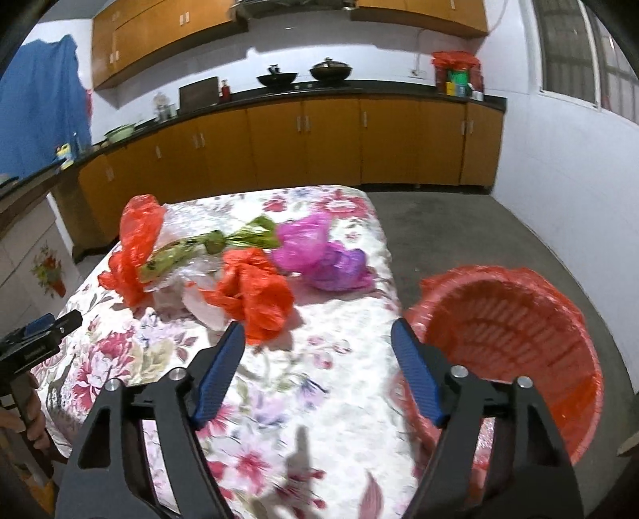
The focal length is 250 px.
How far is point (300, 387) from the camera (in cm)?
18.4
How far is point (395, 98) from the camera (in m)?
1.306
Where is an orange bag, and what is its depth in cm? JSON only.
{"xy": [251, 292], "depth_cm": 20.3}
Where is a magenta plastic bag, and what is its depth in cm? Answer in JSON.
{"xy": [329, 267], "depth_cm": 25.0}
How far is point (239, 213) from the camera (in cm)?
46.0
